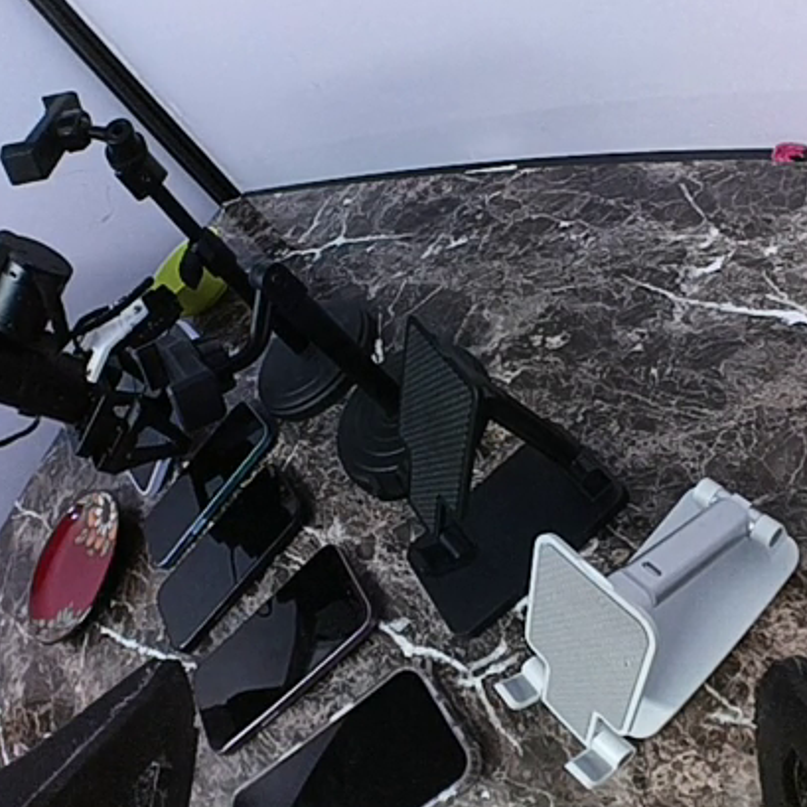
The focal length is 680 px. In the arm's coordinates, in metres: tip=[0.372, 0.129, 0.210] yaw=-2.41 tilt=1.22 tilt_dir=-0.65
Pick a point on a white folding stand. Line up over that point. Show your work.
White folding stand: at (624, 648)
Spot straight below the gripper: (707, 786)
Error right in the picture: about -0.012 m
Error up in the picture: about 0.048 m
Picture right, in the arm's axes = (cos(yaw), sin(yaw)) = (cos(-2.41), sin(-2.41)) = (-0.744, -0.668)
Picture up, in the arm's axes = (-sin(yaw), cos(yaw)) = (0.668, -0.744)
Move = error right * picture right + error up * picture up = -0.012 * (-0.744, -0.668) + 0.048 * (0.668, -0.744) = (0.041, -0.028) m
New position = tip + move = (0.372, 0.129) + (0.041, -0.028) = (0.413, 0.101) m
Distance to move = sqrt(0.041^2 + (-0.028)^2) = 0.050 m
Lined up before the move (within 0.02 m)? 0.050 >= 0.02, so no
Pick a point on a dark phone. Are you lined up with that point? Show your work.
Dark phone: at (318, 618)
Spot straight below the gripper: (707, 786)
Error right in the picture: about -0.209 m
Error up in the picture: about 0.113 m
Picture right, in the arm's axes = (cos(yaw), sin(yaw)) = (cos(-2.41), sin(-2.41)) = (-0.744, -0.668)
Picture up, in the arm's axes = (-sin(yaw), cos(yaw)) = (0.668, -0.744)
Move = error right * picture right + error up * picture up = -0.209 * (-0.744, -0.668) + 0.113 * (0.668, -0.744) = (0.231, 0.056) m
New position = tip + move = (0.372, 0.129) + (0.231, 0.056) = (0.603, 0.185) m
Distance to move = sqrt(0.231^2 + 0.056^2) = 0.238 m
Lined up (within 0.02 m)? 0.238 >= 0.02, so no
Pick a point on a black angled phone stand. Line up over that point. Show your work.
Black angled phone stand: at (551, 490)
Spot straight below the gripper: (707, 786)
Error right in the picture: about -0.058 m
Error up in the picture: about 0.160 m
Picture right, in the arm's axes = (cos(yaw), sin(yaw)) = (cos(-2.41), sin(-2.41)) = (-0.744, -0.668)
Picture up, in the arm's axes = (-sin(yaw), cos(yaw)) = (0.668, -0.744)
Move = error right * picture right + error up * picture up = -0.058 * (-0.744, -0.668) + 0.160 * (0.668, -0.744) = (0.150, -0.080) m
New position = tip + move = (0.372, 0.129) + (0.150, -0.080) = (0.522, 0.049) m
Distance to move = sqrt(0.150^2 + (-0.080)^2) = 0.170 m
Lined up before the move (within 0.02 m)? 0.170 >= 0.02, so no
